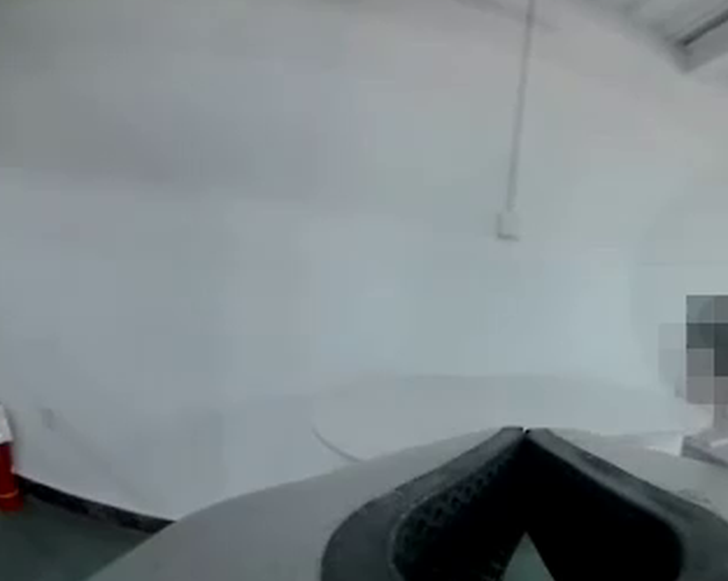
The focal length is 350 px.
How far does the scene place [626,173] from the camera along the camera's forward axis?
3.672ft

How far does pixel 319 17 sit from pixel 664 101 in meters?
1.572

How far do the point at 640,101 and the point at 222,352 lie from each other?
199.1 cm

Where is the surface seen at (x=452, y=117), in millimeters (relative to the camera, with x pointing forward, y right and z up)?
(1166, 285, 632)

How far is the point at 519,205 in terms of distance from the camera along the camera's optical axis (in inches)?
45.96

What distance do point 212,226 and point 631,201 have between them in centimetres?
161.7

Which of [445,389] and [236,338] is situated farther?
[236,338]

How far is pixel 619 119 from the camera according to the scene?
1.105 m

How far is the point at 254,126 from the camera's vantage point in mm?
1222

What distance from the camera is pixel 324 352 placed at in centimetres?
125.2

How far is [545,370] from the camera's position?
3.945 feet

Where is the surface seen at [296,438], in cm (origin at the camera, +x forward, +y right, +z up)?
(128.0, -25.6, -51.4)

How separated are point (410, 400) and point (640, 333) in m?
1.031

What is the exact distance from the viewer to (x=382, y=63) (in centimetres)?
117.2

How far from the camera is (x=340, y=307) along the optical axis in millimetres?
1238

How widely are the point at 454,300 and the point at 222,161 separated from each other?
94.5cm

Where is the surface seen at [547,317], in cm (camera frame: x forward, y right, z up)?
(118.8, 67.1, -11.3)

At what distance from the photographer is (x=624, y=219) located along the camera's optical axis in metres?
1.136

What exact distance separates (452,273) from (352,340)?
0.413 m
